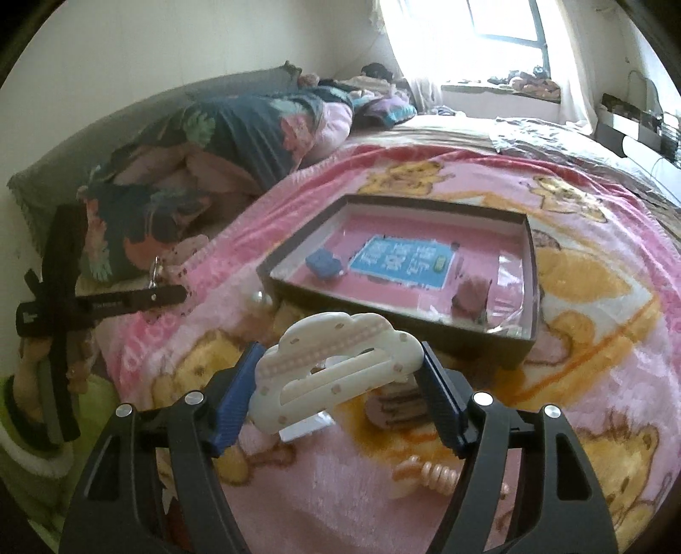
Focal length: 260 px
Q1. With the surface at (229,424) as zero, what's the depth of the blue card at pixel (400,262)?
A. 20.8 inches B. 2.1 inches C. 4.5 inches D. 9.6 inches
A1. D.

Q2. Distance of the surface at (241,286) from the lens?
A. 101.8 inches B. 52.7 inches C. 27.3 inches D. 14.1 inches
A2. D.

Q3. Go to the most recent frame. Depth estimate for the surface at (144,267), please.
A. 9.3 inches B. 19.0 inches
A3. B.

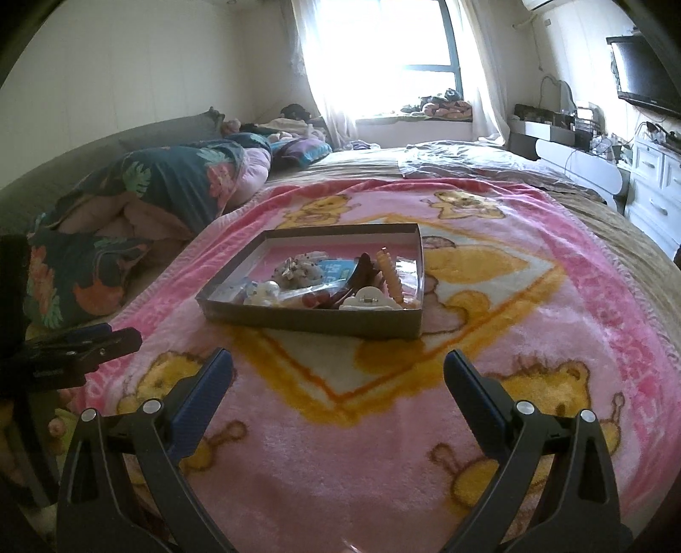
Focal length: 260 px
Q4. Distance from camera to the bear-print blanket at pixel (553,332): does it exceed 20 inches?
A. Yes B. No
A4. B.

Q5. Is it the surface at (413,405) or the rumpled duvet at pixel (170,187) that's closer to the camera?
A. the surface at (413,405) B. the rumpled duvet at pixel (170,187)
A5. A.

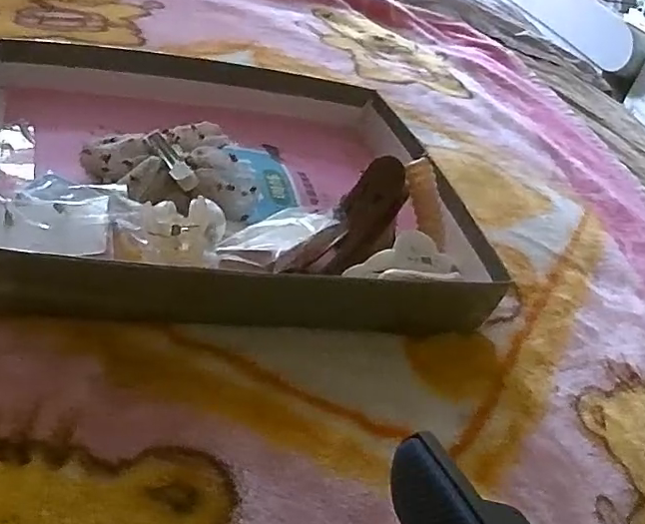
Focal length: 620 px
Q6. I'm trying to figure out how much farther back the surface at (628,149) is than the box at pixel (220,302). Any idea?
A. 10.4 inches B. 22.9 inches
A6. B.

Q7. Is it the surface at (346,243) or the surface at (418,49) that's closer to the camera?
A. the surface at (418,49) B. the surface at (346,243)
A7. B.

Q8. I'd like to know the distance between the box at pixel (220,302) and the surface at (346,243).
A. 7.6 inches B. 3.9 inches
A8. B.

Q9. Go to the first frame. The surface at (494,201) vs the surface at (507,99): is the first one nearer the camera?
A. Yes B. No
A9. A.

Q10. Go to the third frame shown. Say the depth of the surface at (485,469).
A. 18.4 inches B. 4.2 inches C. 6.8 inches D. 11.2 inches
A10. D.

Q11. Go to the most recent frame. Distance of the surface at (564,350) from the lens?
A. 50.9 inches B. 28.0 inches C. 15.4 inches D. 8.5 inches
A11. C.

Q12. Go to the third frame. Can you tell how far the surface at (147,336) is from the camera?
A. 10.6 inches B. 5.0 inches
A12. A.

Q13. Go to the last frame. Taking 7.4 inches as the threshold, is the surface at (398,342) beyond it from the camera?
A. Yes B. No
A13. A.

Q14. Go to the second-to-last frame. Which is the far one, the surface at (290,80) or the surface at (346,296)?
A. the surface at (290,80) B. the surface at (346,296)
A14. A.

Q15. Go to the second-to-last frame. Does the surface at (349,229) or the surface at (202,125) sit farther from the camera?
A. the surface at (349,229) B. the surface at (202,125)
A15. B.

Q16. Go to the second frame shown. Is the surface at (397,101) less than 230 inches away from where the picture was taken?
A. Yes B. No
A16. A.

